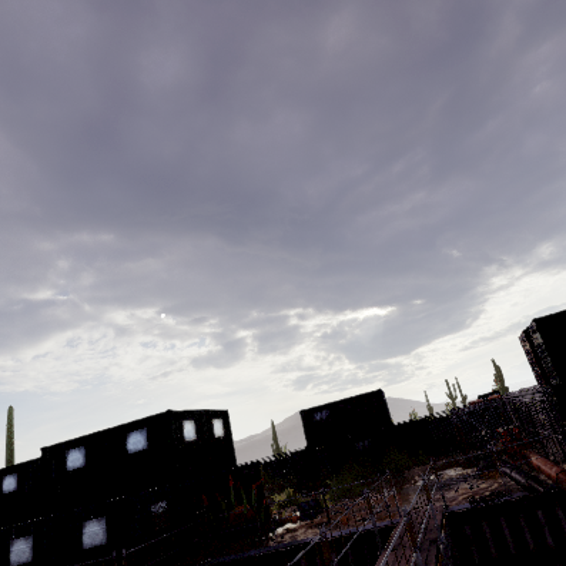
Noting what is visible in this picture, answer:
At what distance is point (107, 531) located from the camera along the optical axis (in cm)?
1505

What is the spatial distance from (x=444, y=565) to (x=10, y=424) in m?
31.4

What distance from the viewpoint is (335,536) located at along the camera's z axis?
14.4 metres

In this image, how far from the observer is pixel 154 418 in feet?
60.2

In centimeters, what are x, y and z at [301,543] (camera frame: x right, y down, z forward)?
(65, 833, 1466)

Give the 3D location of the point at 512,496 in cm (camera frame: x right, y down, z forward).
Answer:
(666, 630, 1296)

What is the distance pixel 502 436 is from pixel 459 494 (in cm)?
606

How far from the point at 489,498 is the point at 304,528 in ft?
22.7

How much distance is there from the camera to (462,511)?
42.4ft

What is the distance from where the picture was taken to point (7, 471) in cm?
2319

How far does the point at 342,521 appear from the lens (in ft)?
50.6

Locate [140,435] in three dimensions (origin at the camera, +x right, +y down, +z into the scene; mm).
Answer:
(-5420, 6079, 18352)

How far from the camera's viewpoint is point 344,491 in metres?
23.6

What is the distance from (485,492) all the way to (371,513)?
5.34 metres

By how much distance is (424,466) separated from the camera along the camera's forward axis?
26975 millimetres

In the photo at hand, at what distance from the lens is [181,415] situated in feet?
62.1
